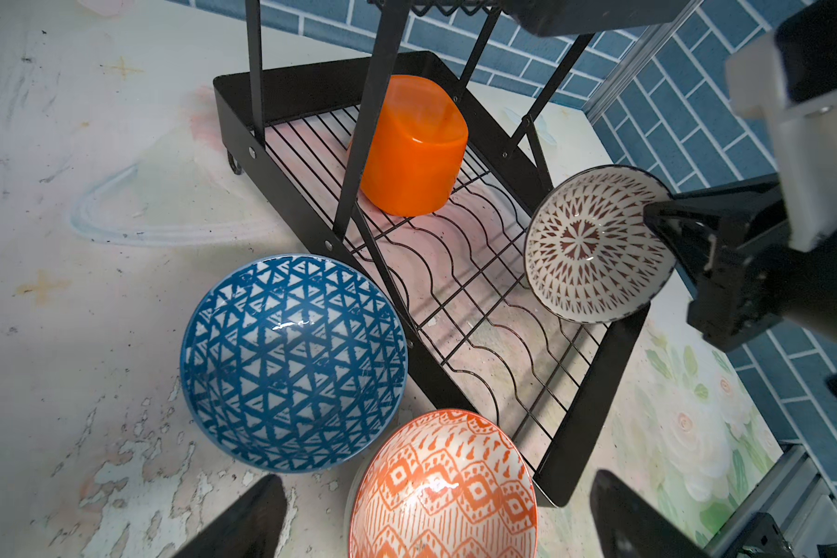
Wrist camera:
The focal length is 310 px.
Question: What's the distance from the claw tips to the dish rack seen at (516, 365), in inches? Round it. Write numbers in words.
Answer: Ten inches

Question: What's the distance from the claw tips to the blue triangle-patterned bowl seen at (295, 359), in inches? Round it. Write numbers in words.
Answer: Six inches

